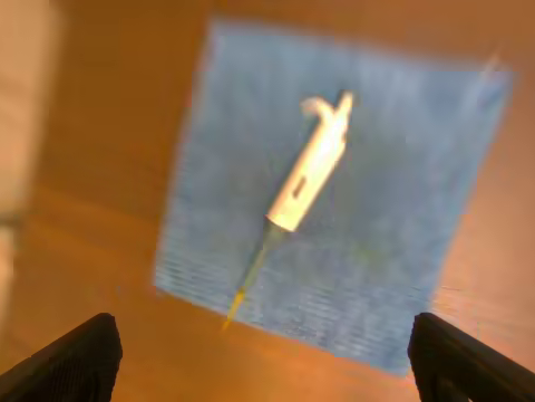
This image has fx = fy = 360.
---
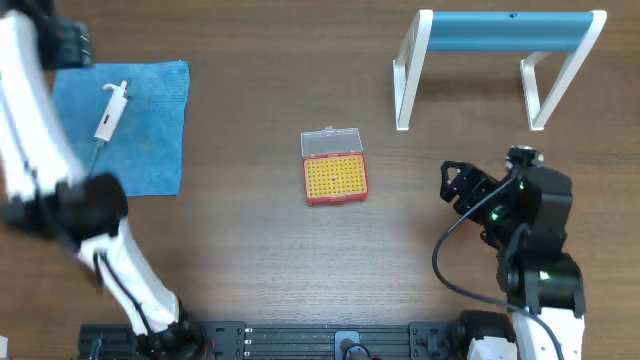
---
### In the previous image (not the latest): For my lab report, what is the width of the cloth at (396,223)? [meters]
0.246m

